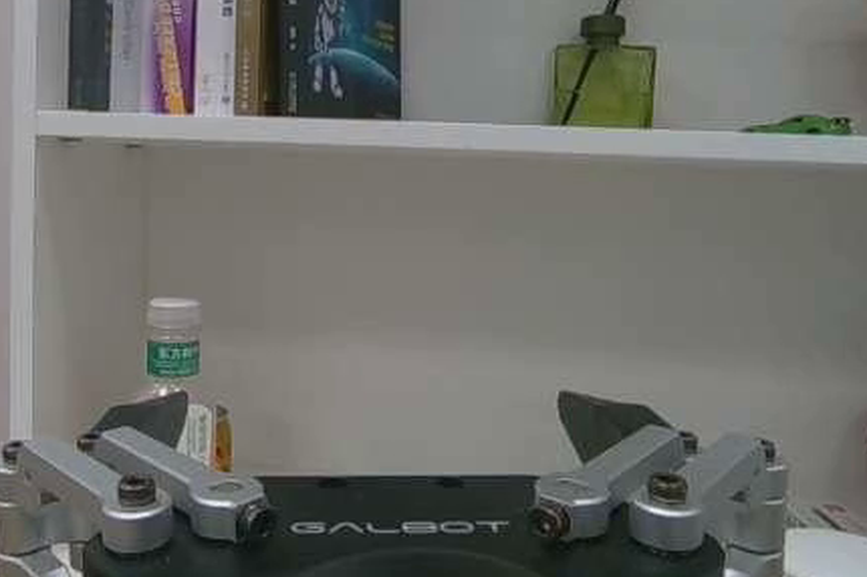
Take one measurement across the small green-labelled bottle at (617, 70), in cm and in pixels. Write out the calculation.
Actual size: about 9.0 cm
Endpoints: (552, 68), (653, 72)
Apparent size = sqrt((653 - 552)^2 + (72 - 68)^2) = 101 px
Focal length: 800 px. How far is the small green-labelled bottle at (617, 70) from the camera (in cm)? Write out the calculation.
Depth = focal length * actual size / apparent size = 800 * 9.0 / 101 = 71.3 cm
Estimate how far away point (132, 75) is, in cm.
64.9
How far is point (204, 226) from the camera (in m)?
0.819
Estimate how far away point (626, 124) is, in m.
0.662
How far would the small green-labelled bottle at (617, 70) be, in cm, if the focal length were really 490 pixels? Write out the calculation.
Depth = focal length * actual size / apparent size = 490 * 9.0 / 101 = 43.7 cm
